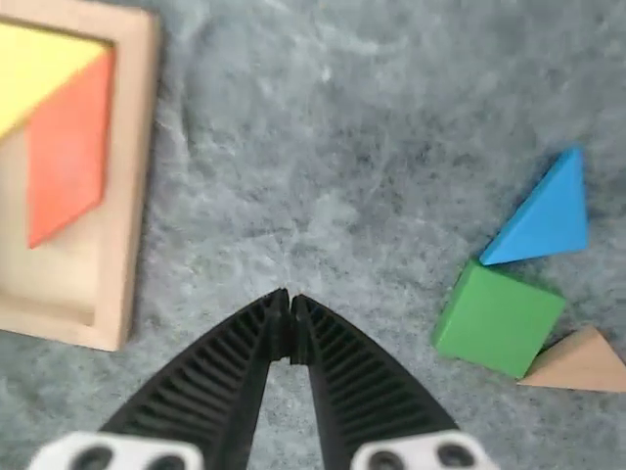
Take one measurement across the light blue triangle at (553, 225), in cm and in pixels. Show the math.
Physical span ≈ 2.5 cm
Edges: (524, 201), (582, 248)
Apparent span = √((582 - 524)² + (248 - 201)²) = 75 px
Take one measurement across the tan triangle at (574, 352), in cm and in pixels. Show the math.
Physical span ≈ 2.3 cm
Edges: (571, 389), (576, 331)
Apparent span = √((576 - 571)² + (389 - 331)²) = 58 px
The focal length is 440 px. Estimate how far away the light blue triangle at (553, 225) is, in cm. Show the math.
Depth = focal length × physical span / apparent span = 440 × 2.5 / 75 = 14.7 cm
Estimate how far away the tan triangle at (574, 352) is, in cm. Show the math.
Depth = focal length × physical span / apparent span = 440 × 2.3 / 58 = 17.4 cm
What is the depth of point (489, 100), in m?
0.146
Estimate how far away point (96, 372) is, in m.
0.183
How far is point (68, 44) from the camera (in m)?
0.140
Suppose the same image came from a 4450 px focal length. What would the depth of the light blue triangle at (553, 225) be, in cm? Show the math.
Depth = focal length × physical span / apparent span = 4450 × 2.5 / 75 = 148.3 cm
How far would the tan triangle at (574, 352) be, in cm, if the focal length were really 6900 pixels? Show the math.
Depth = focal length × physical span / apparent span = 6900 × 2.3 / 58 = 273.6 cm
